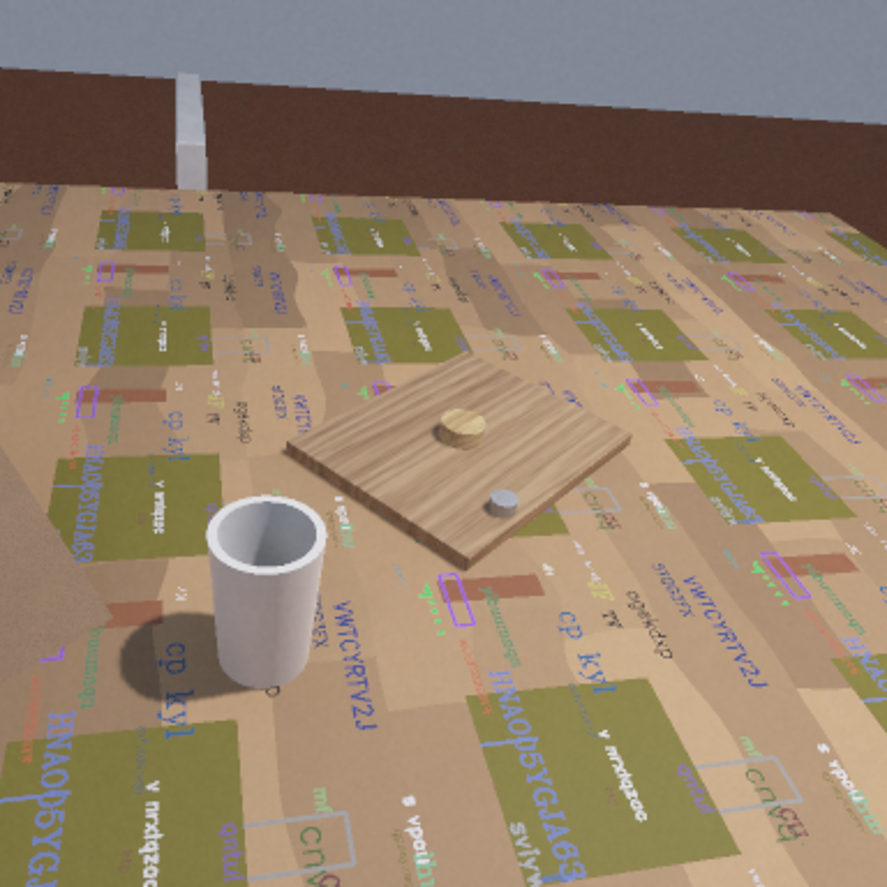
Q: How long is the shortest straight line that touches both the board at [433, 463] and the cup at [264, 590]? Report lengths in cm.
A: 11
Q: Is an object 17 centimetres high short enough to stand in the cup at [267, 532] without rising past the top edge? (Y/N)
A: N
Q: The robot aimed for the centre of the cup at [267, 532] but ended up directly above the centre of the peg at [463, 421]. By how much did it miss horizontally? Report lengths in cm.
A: 25
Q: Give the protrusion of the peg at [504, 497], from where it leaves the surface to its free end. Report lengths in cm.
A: 1
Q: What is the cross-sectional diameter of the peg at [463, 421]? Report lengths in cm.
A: 3
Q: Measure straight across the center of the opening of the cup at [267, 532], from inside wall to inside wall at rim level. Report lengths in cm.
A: 5
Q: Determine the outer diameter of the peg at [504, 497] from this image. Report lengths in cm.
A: 2
